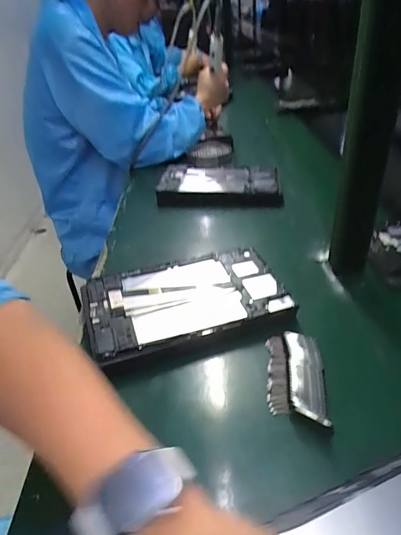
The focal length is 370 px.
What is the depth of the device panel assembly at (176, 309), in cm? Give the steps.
Edge pixels: (83, 339), (281, 285)
True size ≈ 27.0 cm
Apparent size = √((281 - 83)² + (339 - 285)²) = 205 px
Depth = focal length × true size / apparent size = 370 × 27.0 / 205 = 48.7 cm
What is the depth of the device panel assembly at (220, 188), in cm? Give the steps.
Edge pixels: (155, 187), (280, 186)
True size ≈ 27.2 cm
Apparent size = √((280 - 155)² + (187 - 186)²) = 125 px
Depth = focal length × true size / apparent size = 370 × 27.2 / 125 = 80.5 cm
